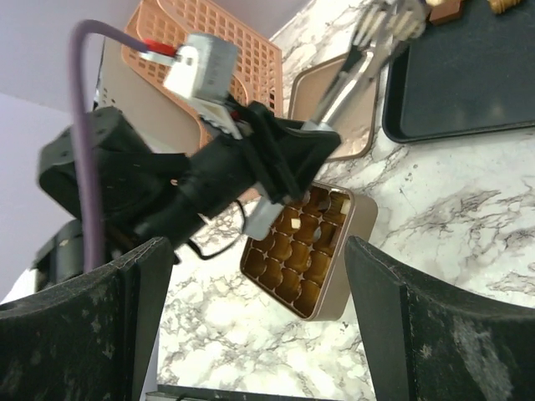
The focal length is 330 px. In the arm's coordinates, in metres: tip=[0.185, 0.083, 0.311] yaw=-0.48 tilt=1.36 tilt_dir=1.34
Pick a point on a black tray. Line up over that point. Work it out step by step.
Black tray: pixel (463, 81)
Spot straight below the gripper: (483, 290)
Error right in the picture ≈ 0.036 m, after correcting for the viewing angle (in raw pixels, the point is left of the landing spot)
Error up in the picture ≈ 0.245 m
Picture right, in the arm's axes = (cos(yaw), sin(yaw)) = (cos(-0.48), sin(-0.48)) = (0.887, -0.462)
Picture up, in the arm's axes = (-sin(yaw), cos(yaw)) = (0.462, 0.887)
Move = error right × picture right + error up × picture up = 0.036 × (0.887, -0.462) + 0.245 × (0.462, 0.887) = (0.145, 0.201) m
Target = tip + move = (0.185, 0.083) + (0.145, 0.201) = (0.330, 0.284) m
Distance to move = √(0.145² + 0.201²) = 0.248 m
Lined up to begin with (within 0.02 m)? 0.248 ≥ 0.02, so no
